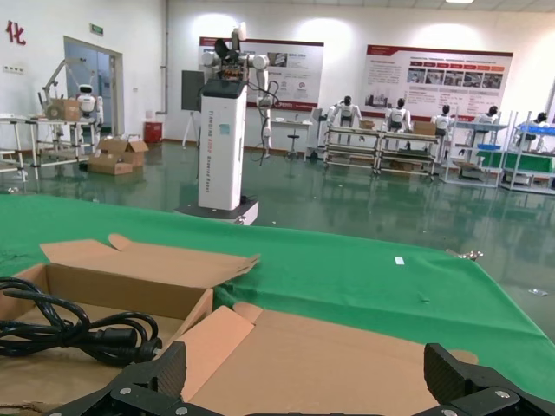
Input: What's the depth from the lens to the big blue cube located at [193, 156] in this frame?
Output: I can't tell, because I don't see any big blue cube.
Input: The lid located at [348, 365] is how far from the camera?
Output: The depth is 0.38 m.
